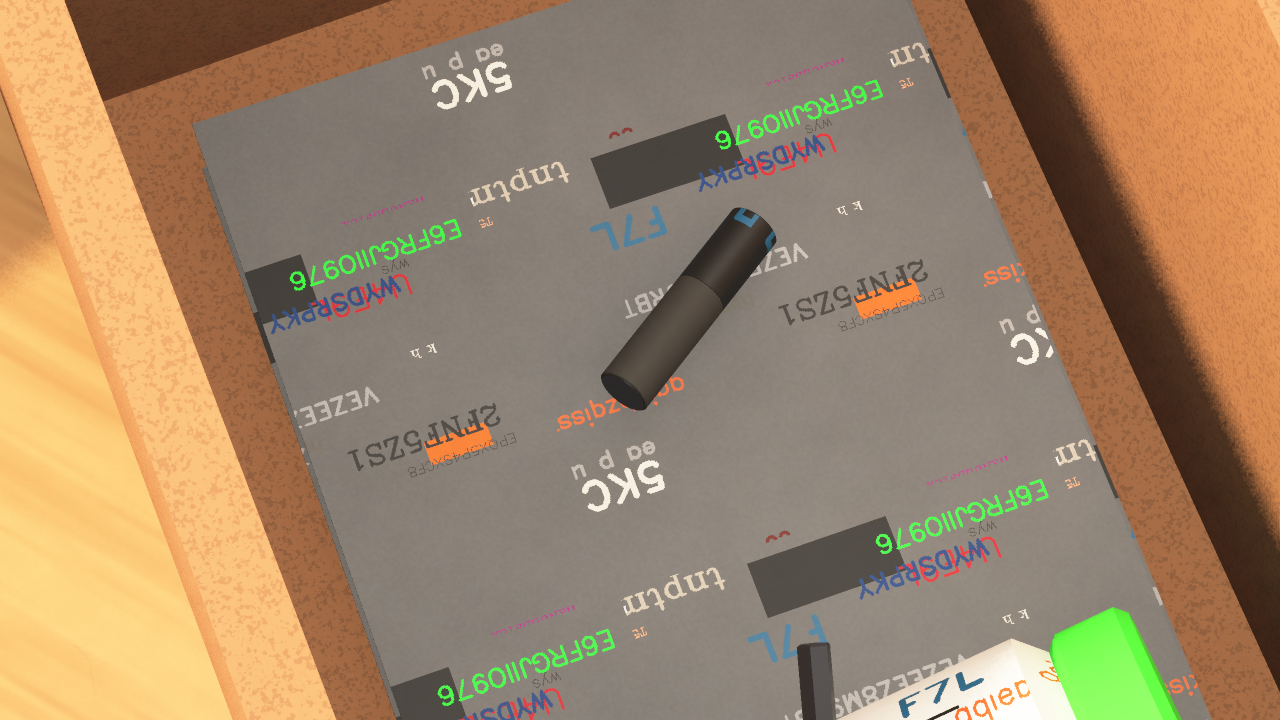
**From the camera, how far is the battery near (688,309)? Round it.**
77 centimeters.

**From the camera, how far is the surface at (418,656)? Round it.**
76 centimeters.

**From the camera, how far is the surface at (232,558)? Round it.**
62 centimeters.

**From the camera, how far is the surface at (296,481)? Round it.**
80 centimeters.

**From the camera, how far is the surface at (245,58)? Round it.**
83 centimeters.

